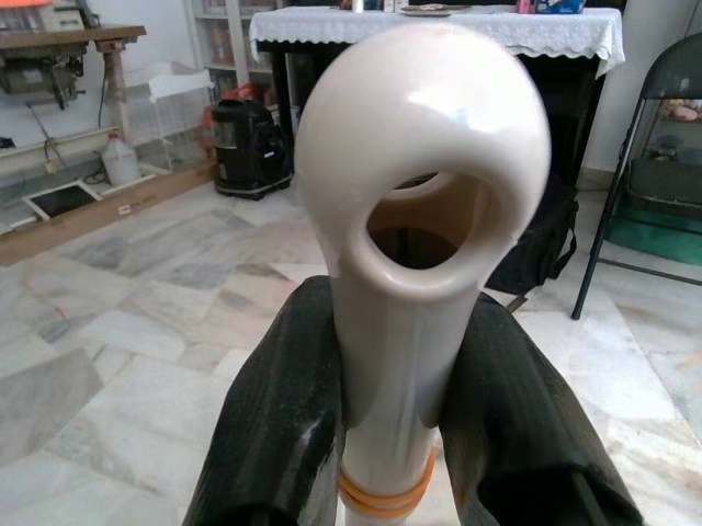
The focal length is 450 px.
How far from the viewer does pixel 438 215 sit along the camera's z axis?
2.59 inches

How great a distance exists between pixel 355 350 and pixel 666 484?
3.502ft

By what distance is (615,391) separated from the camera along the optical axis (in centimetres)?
103.6

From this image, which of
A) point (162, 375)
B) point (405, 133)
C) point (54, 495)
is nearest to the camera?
point (405, 133)

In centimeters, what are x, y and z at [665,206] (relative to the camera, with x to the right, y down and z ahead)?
(69.7, -12.4, 102.1)

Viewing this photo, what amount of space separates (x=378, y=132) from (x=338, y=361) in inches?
1.40

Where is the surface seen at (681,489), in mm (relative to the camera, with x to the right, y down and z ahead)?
(610, 428, 854)

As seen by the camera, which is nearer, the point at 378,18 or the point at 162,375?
the point at 162,375

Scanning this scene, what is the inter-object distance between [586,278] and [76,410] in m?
1.313

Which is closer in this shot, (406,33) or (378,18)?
(406,33)

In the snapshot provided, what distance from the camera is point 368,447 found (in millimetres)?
86

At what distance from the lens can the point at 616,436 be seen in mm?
946

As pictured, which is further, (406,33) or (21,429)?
(21,429)

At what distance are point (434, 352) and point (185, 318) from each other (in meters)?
1.315

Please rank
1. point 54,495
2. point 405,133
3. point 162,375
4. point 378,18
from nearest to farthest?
point 405,133 → point 54,495 → point 162,375 → point 378,18

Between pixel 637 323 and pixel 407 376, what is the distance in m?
1.401

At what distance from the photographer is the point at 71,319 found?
1282mm

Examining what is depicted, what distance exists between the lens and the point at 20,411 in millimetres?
1014

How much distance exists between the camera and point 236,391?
0.252 feet

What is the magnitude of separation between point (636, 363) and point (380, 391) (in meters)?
1.264

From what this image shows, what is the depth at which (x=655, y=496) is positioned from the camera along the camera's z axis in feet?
2.761

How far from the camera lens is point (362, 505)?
0.100 meters

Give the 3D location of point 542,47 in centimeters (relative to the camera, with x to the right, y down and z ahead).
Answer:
(56.5, -65.0, 137.2)
